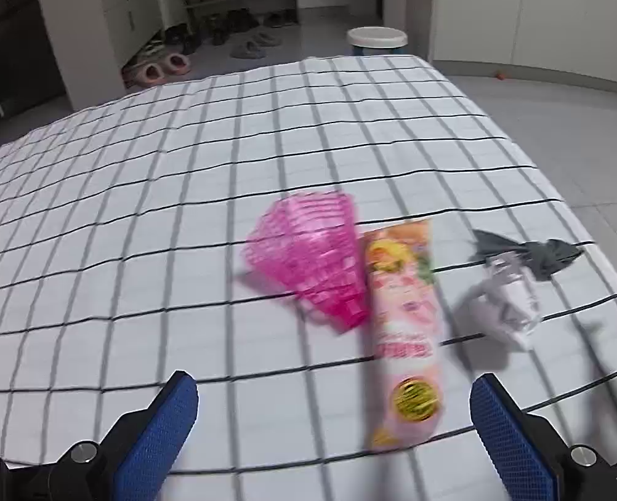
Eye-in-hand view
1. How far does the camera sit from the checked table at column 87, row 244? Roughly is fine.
Around 26 centimetres
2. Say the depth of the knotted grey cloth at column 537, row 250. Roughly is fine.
Around 19 centimetres
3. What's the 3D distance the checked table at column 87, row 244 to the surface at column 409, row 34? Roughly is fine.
Around 177 centimetres
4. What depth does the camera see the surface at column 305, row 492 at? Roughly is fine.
Around 14 centimetres
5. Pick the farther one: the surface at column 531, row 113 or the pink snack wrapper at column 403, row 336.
The surface at column 531, row 113
